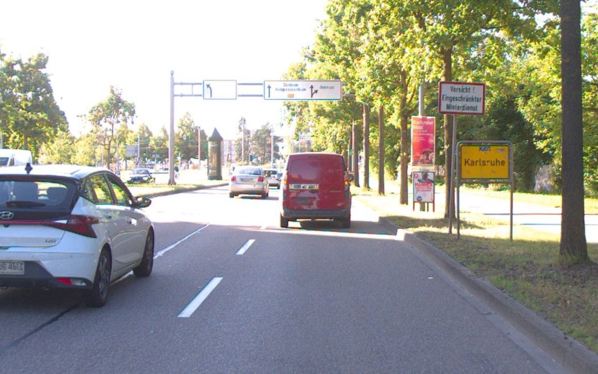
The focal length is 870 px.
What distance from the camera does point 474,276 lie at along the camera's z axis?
35.2 ft

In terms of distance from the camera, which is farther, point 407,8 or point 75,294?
point 407,8

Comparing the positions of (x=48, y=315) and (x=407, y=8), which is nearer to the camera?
(x=48, y=315)

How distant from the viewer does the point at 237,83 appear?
55.7 meters

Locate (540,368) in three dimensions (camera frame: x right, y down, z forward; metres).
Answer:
(1.81, 1.30, 6.51)

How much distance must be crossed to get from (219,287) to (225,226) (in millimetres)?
10511

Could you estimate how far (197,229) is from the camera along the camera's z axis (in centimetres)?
2055

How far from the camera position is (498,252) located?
13.3 meters

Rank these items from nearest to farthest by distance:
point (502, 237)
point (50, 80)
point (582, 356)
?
point (582, 356)
point (502, 237)
point (50, 80)

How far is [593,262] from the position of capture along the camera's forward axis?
11.1m

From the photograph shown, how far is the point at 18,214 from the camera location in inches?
320

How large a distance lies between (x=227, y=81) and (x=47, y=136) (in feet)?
79.1

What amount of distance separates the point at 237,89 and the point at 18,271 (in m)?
48.1

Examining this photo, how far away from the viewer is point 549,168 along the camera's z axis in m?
49.1

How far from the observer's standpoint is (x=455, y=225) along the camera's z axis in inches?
754

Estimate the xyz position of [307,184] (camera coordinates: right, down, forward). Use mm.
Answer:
(216, -63, 20499)

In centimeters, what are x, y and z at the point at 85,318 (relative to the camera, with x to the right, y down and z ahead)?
(-207, 122, 865)

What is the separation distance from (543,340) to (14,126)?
61169 mm

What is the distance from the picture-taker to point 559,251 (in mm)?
13839

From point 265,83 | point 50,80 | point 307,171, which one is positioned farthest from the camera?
point 50,80

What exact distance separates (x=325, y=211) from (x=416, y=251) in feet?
18.3

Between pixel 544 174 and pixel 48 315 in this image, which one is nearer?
pixel 48 315

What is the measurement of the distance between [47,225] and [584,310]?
16.6 ft
